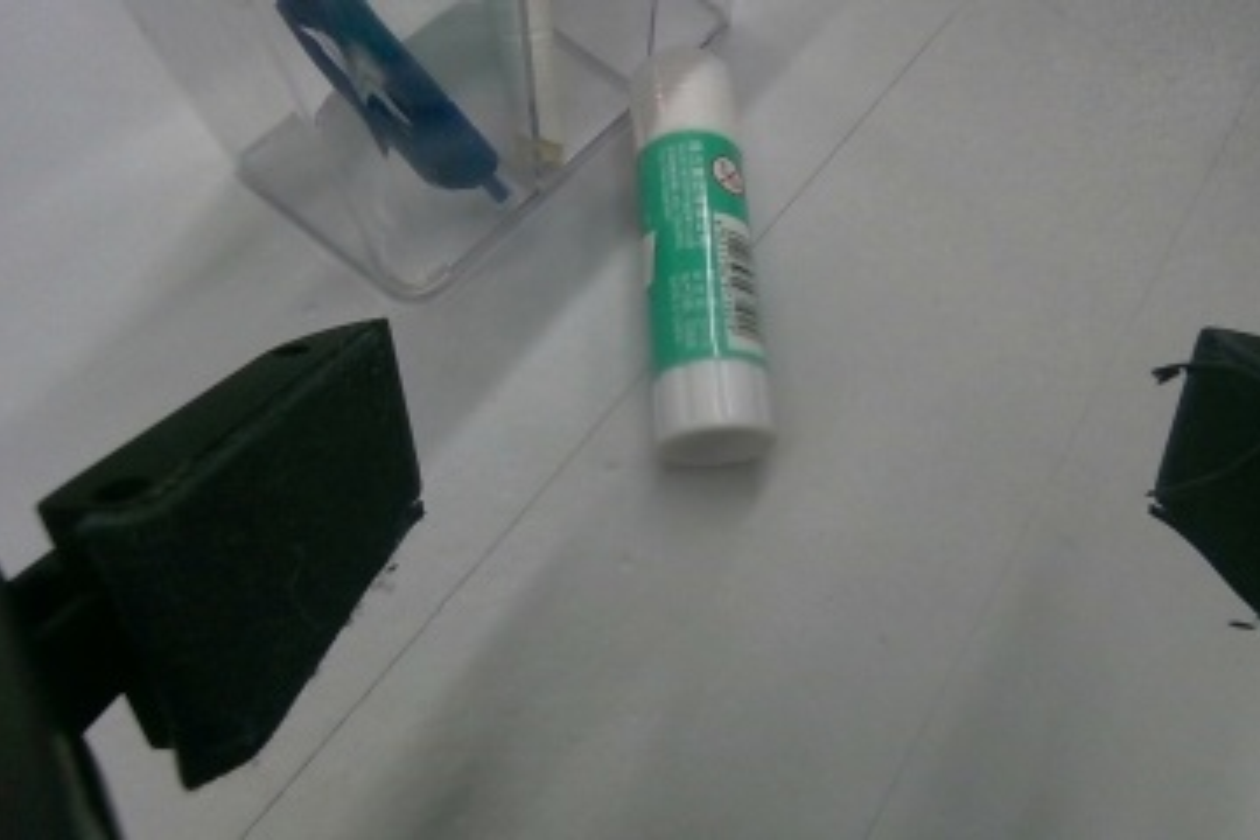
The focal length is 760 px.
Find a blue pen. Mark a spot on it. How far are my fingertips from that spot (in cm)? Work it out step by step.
Where the fingertips would meet: at (768, 387), depth ≈ 10.8 cm
Blue pen: at (390, 92), depth ≈ 14.4 cm
Ahead = object depth − fingertip depth = 14.4 − 10.8 = 3.6 cm
Right of the fingertips ≈ -7.1 cm
Down from the fingertips ≈ -5.8 cm
Distance = √(ahead² + right² + down²) = √(3.6² + (-7.1)² + (-5.8)²) = 9.8 cm
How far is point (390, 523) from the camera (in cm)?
8.2
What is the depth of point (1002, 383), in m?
0.186
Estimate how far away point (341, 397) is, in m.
0.074
